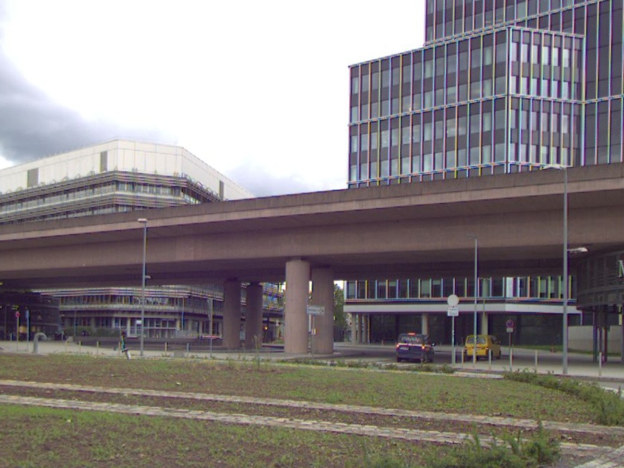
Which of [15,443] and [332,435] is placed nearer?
[15,443]

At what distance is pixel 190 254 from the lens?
214ft

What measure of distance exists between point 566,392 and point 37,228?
6282cm

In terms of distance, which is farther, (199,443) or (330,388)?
(330,388)

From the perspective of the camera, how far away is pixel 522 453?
7.20 metres

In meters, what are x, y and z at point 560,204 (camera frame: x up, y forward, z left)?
(1.76, 51.93, -16.34)

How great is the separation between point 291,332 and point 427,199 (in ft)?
50.5

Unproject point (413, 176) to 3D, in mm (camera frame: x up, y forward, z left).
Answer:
(3735, 52262, -6741)

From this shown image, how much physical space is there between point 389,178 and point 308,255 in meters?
13.9

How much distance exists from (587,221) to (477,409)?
43441mm

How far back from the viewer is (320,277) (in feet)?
212

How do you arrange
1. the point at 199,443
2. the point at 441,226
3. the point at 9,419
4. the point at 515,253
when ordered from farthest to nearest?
the point at 515,253
the point at 441,226
the point at 9,419
the point at 199,443

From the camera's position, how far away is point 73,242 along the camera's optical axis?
71851mm

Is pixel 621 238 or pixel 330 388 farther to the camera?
pixel 621 238

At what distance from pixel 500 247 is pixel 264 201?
1809 cm

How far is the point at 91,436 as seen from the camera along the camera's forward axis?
22.1 feet

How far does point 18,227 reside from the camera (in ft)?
230

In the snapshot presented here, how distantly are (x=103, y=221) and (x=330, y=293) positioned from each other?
21596 millimetres

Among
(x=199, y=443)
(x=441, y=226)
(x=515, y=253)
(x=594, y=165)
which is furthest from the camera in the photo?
(x=515, y=253)

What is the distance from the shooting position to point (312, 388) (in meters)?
11.8

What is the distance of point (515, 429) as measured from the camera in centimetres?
895

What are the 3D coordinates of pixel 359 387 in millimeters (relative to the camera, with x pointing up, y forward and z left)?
(-2562, 12620, -805)

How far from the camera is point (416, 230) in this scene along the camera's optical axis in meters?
56.1
